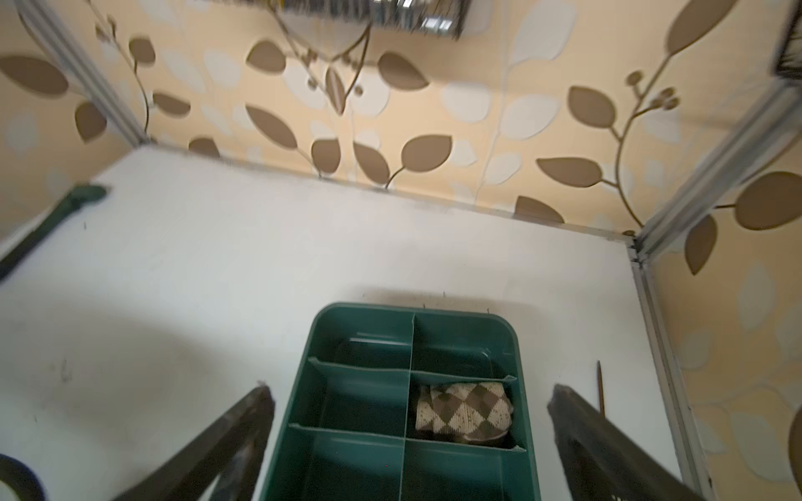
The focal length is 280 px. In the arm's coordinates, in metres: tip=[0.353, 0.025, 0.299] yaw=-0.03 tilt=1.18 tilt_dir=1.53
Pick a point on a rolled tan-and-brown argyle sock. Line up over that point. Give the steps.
Rolled tan-and-brown argyle sock: pixel (464, 412)
Going straight down, the gripper lands at: (406, 472)
Offset right in the picture ≈ 0.060 m
Offset up in the picture ≈ 0.041 m
Picture right, in the arm's axes = (cos(yaw), sin(yaw)) = (cos(-0.03), sin(-0.03)) = (1.000, -0.030)
Picture up, in the arm's axes = (-sin(yaw), cos(yaw)) = (0.030, 1.000)
Move = offset right × picture right + offset up × picture up = 0.060 × (1.000, -0.030) + 0.041 × (0.030, 1.000) = (0.061, 0.039) m
Goal = tip + move = (0.353, 0.025) + (0.061, 0.039) = (0.414, 0.064) m
Length of the move = √(0.061² + 0.039²) = 0.072 m
Lined up to begin with (within 0.02 m)? 0.072 ≥ 0.02, so no
